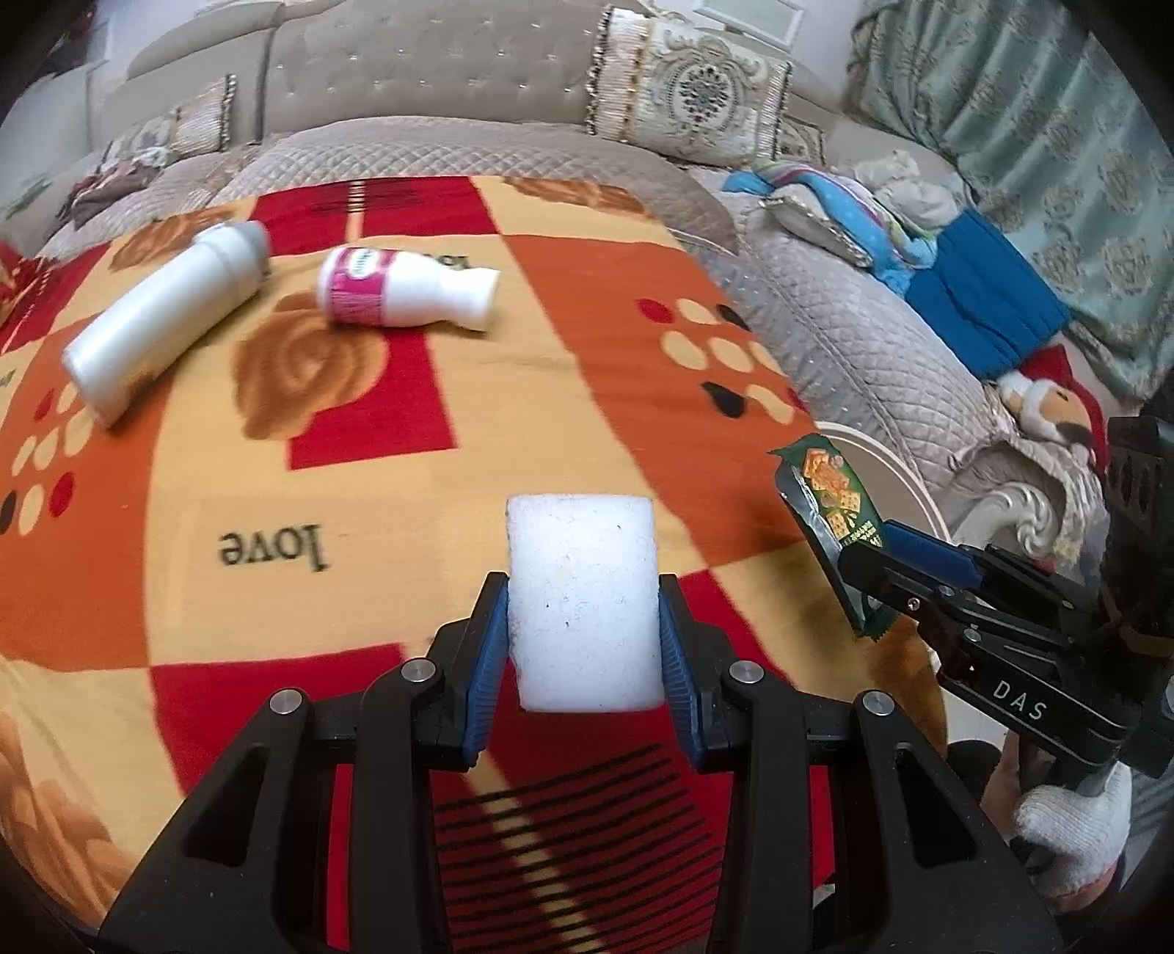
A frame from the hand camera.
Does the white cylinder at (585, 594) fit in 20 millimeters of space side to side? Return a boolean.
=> False
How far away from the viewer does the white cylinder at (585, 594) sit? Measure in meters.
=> 0.108
